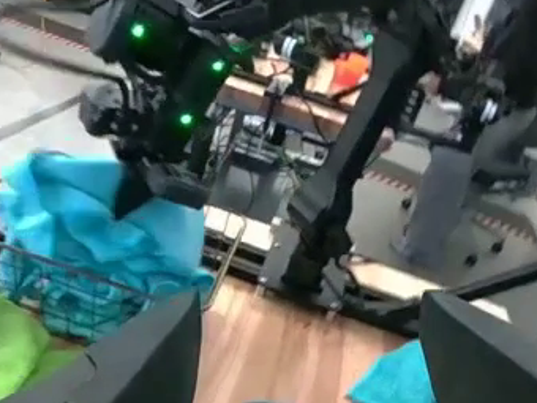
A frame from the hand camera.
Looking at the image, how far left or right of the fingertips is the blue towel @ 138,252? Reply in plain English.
Lining my fingers up with the blue towel @ 138,252 takes a sideways move of 0.149 m left.
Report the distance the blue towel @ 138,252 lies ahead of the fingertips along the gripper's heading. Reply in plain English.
The approach depth from the fingertips to the blue towel @ 138,252 is about 0.396 m.
